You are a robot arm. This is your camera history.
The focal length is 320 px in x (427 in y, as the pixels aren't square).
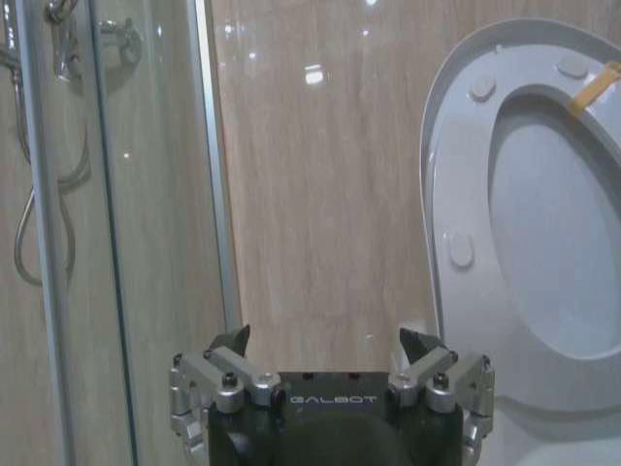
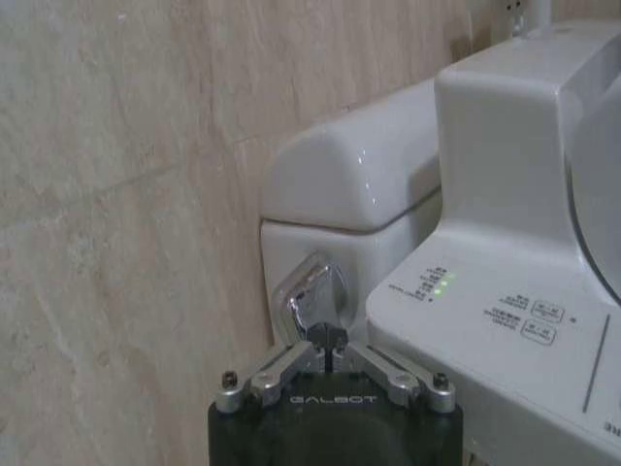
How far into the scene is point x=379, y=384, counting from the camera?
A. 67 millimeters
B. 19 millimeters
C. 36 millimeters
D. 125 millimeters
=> D.
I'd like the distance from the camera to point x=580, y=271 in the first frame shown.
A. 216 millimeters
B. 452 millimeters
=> B.
